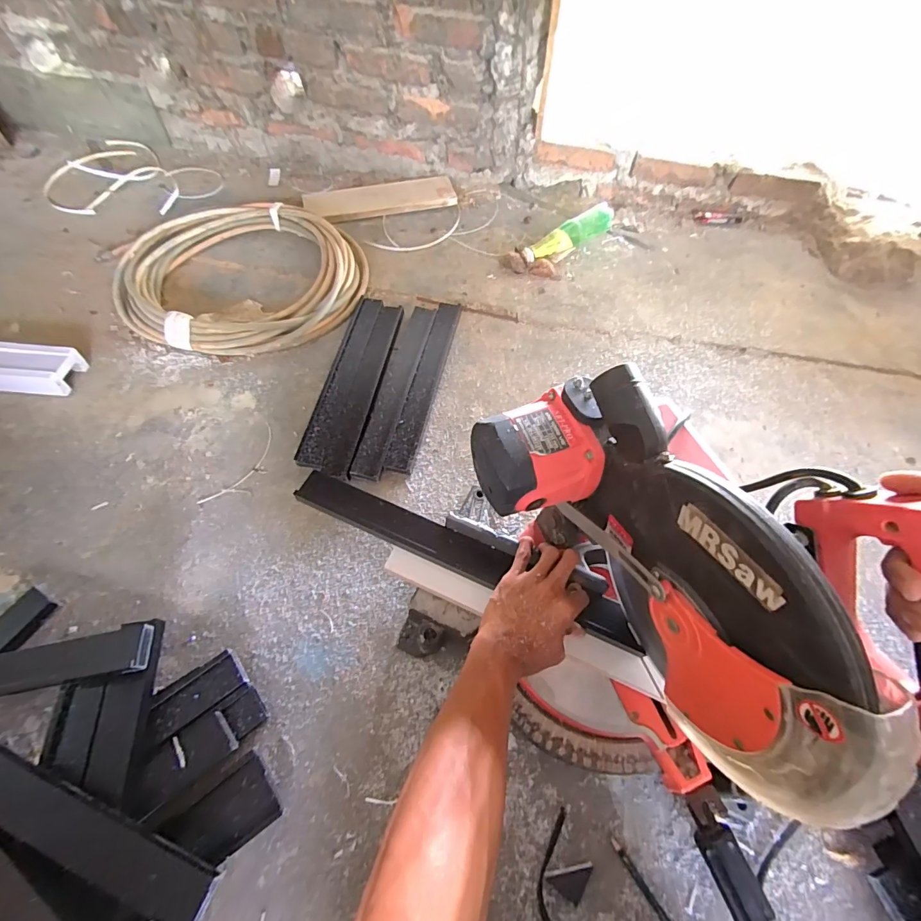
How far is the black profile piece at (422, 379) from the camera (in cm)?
80.7
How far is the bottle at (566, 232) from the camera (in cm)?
98.5
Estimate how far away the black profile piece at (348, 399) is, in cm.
79.8
